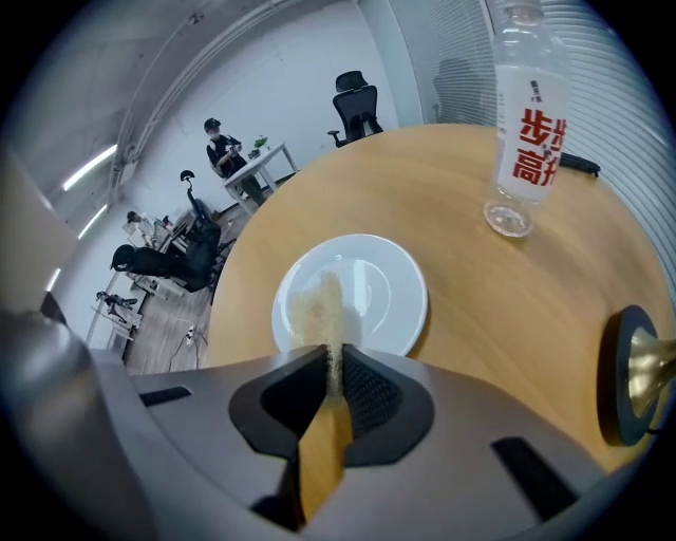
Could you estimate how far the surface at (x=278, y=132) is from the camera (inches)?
88.6 inches
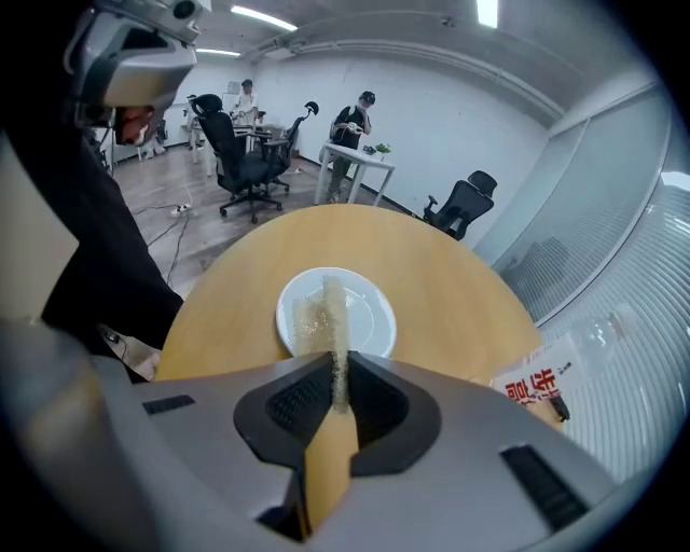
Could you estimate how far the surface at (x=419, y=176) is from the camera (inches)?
98.4 inches
